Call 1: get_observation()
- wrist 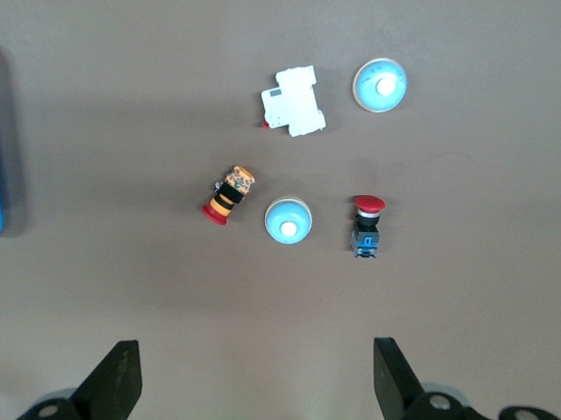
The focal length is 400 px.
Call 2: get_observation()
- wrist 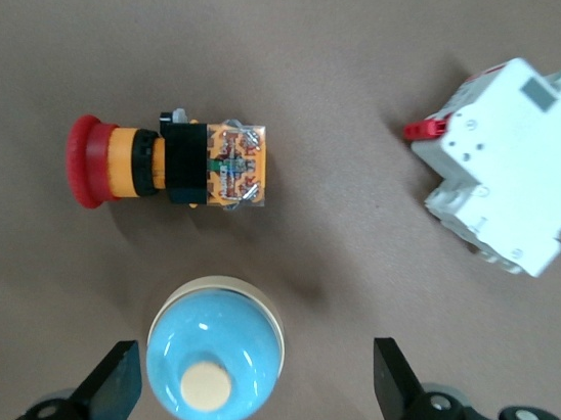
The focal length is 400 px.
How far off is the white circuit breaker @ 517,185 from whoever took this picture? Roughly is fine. Roughly 15 cm.
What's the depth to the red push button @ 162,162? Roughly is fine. Estimated at 16 cm.
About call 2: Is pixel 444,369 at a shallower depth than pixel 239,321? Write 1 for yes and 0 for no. 0
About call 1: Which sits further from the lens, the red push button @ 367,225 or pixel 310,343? Pixel 310,343.
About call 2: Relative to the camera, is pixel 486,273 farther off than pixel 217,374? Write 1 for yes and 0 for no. 1
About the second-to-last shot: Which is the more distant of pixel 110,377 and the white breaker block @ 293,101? The white breaker block @ 293,101, by depth.
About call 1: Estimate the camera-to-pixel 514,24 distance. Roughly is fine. Looks like 46 cm.
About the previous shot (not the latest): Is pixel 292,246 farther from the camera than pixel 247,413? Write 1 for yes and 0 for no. 0
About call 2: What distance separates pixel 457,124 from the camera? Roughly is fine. 15 cm.
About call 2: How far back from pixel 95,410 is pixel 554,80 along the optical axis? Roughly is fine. Estimated 4 cm.
